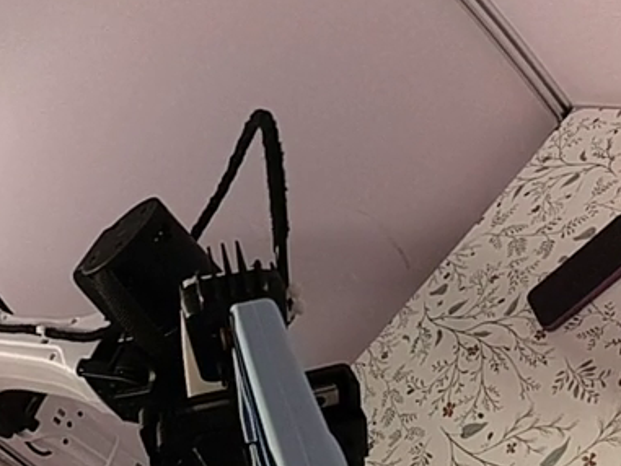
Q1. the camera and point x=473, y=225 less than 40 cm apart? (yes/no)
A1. No.

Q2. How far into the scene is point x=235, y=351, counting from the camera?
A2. 13.4 cm.

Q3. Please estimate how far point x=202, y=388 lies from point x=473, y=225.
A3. 68.8 cm.

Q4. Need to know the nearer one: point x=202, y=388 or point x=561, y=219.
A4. Point x=202, y=388.

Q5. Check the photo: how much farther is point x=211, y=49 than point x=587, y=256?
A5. 18.6 cm.

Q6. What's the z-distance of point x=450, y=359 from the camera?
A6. 61.4 cm.

